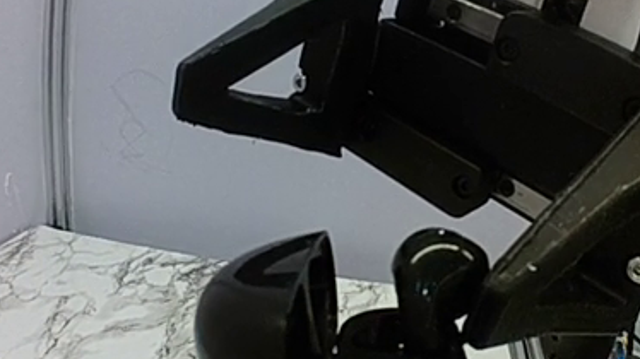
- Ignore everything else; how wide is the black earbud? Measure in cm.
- 1.4 centimetres
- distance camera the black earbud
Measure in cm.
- 9.2 centimetres
